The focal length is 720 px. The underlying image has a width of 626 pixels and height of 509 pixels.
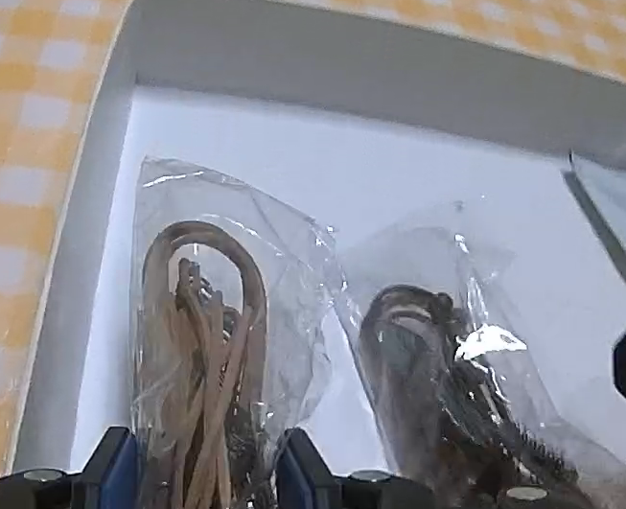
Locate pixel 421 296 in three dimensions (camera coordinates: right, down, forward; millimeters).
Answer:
(38, 14, 246)

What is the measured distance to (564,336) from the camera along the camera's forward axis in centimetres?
26.2

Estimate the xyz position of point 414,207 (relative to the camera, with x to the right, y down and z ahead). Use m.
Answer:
(0.041, -0.019, 0.284)

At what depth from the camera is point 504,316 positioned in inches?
10.22

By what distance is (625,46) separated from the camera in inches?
17.50

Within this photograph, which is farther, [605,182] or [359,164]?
[605,182]

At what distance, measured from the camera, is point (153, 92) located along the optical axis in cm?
28.8

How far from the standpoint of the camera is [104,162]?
0.232m

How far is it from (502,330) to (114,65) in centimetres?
16.6

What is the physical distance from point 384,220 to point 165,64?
11.0cm

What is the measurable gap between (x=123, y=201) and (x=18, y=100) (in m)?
0.070

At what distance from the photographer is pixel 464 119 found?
31.5 centimetres

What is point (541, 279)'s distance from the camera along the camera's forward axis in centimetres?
27.7

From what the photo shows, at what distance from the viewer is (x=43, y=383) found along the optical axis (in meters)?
0.159

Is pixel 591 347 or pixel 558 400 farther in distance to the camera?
pixel 591 347

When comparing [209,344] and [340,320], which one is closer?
[209,344]

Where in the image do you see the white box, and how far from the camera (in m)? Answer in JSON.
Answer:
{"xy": [401, 69], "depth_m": 0.295}

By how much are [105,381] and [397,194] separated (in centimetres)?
14.0
